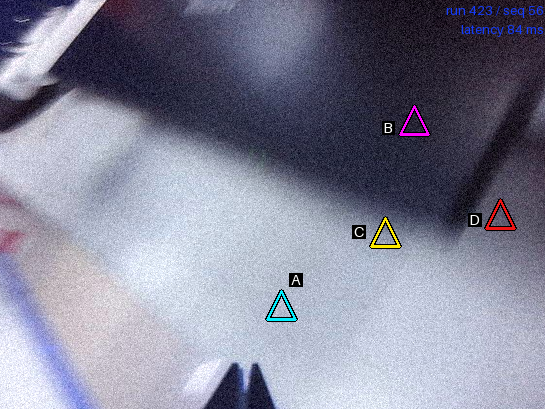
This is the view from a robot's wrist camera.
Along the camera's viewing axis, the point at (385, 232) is 208mm out.
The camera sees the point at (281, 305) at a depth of 220mm.
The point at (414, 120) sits 137mm from the camera.
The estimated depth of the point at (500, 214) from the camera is 184mm.
